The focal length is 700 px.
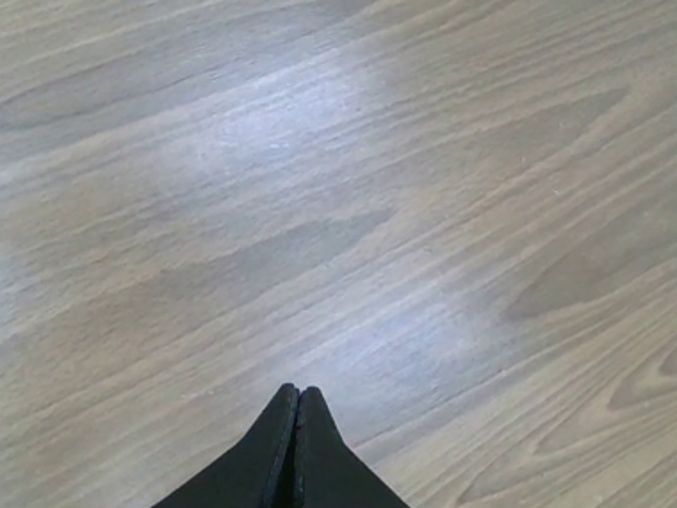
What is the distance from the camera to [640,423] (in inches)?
13.35

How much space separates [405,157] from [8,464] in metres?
0.186

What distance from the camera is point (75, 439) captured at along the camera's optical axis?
239mm

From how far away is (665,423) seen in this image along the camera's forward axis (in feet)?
1.134

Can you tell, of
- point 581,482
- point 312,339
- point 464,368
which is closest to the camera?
point 312,339

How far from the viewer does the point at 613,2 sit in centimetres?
32.4

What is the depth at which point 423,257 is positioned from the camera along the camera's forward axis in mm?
290

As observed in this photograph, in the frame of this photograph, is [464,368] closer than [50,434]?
No

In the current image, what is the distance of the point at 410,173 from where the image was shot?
28.7 cm

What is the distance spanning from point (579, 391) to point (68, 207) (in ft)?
0.776

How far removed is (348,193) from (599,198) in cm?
12.5

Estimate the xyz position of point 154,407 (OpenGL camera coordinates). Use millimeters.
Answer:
(-67, -56, -249)

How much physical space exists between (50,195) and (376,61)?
0.434 ft

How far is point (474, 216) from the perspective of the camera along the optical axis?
299mm

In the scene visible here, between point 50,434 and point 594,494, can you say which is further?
point 594,494

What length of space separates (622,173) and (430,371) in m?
0.132

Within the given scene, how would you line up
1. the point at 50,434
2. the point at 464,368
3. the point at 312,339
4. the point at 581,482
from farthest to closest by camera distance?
the point at 581,482 → the point at 464,368 → the point at 312,339 → the point at 50,434

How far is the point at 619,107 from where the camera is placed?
327 mm

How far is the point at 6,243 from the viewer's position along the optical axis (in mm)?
230

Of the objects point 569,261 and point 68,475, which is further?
point 569,261

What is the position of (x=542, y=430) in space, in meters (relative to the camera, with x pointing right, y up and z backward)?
(0.094, -0.081, -0.316)

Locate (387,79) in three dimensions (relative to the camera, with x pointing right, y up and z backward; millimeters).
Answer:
(19, 68, -282)

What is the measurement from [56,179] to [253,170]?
69mm
